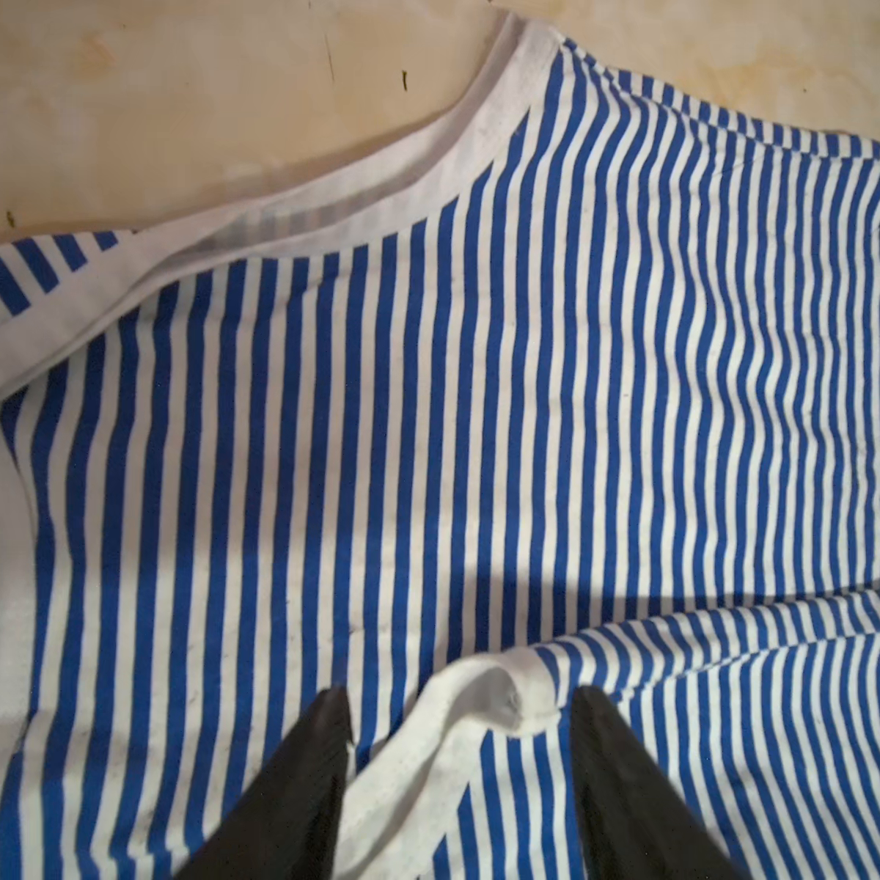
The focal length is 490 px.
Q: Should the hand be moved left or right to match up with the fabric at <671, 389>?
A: right
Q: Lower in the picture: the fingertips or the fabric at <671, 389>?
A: the fingertips
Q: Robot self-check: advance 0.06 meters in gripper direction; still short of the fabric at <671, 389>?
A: yes
